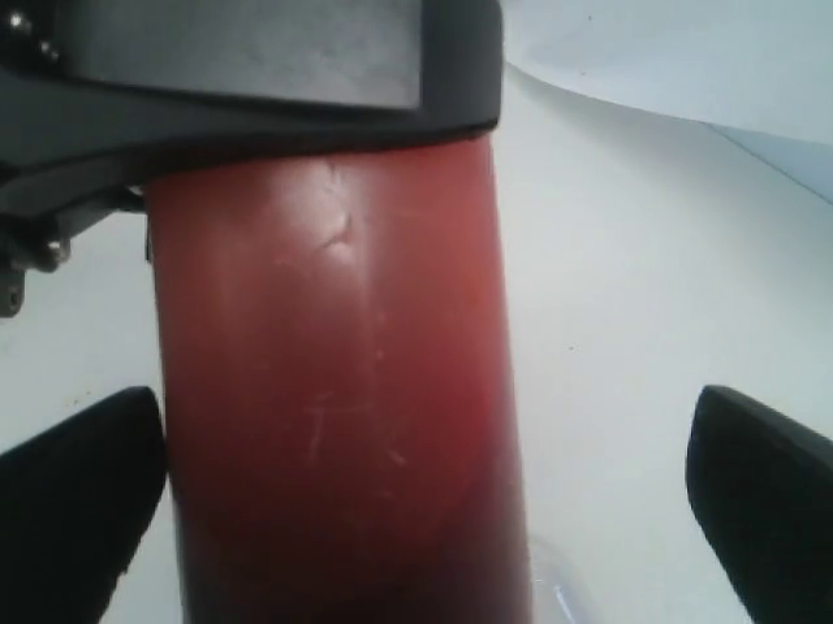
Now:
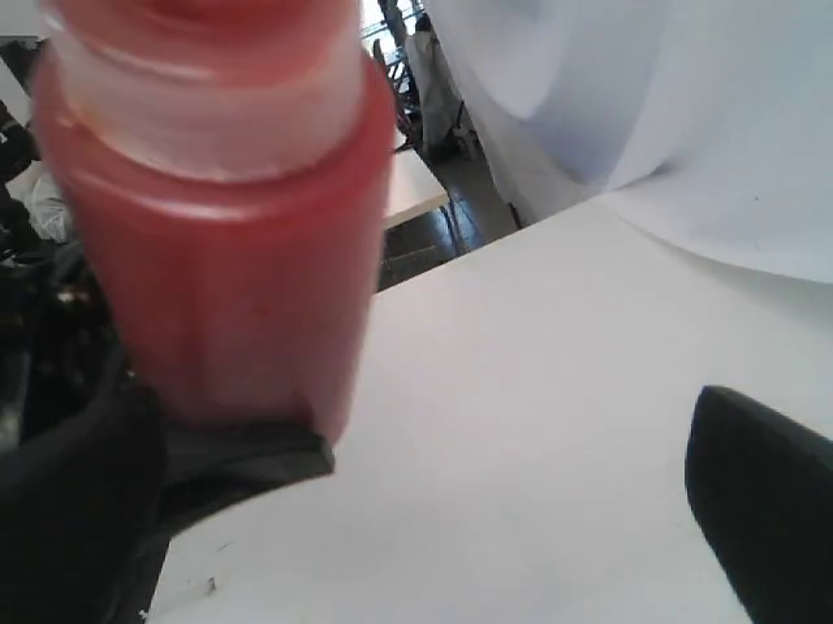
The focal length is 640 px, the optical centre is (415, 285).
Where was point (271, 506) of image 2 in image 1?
[64, 285]
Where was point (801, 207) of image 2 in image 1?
[632, 29]
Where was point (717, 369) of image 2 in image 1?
[529, 183]
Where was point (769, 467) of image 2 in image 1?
on the gripper
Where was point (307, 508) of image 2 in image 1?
[106, 289]
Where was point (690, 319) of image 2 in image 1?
[515, 135]
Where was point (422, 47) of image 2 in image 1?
out of view
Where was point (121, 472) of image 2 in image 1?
on the gripper
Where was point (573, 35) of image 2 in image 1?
out of view
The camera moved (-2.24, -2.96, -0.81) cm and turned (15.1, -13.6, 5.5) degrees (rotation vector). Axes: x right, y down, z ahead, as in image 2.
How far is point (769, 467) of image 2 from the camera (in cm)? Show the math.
Match in image 1: it moves with the camera, so can't triangulate
Depth ~ 9.6 cm
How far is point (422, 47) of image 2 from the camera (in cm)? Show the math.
Match in image 1: out of view, so can't triangulate
Depth ~ 375.1 cm
